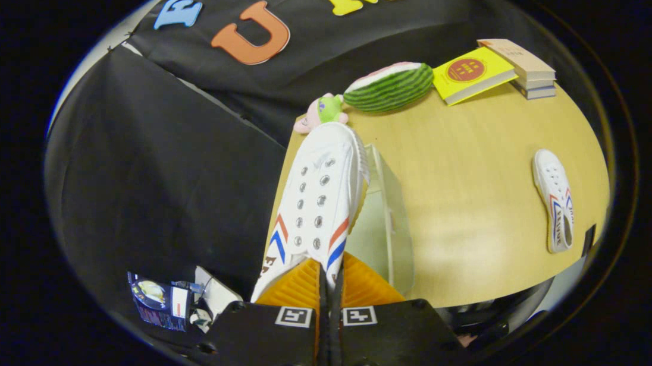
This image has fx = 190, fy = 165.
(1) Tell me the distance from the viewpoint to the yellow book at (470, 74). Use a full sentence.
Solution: The yellow book at (470, 74) lies at roughly 12.7 inches from the camera.
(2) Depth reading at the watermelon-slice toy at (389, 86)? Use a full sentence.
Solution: In this image, the depth of the watermelon-slice toy at (389, 86) is roughly 17.2 inches.
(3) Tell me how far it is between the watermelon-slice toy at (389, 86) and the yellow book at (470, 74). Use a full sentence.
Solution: Between the watermelon-slice toy at (389, 86) and the yellow book at (470, 74), the distance is 10.3 inches.
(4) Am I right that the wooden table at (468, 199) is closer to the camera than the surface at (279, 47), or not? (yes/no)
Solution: yes
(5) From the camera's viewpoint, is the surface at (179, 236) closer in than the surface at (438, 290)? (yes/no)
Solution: no
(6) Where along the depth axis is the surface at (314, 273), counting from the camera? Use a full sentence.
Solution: The surface at (314, 273) sits 4.3 inches from the camera.
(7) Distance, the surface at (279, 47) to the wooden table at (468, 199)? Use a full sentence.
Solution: Going straight from the surface at (279, 47) to the wooden table at (468, 199) covers 32.3 inches.
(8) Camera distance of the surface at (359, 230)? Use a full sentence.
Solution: Relative to the camera, the surface at (359, 230) sits at a depth of 16.5 inches.
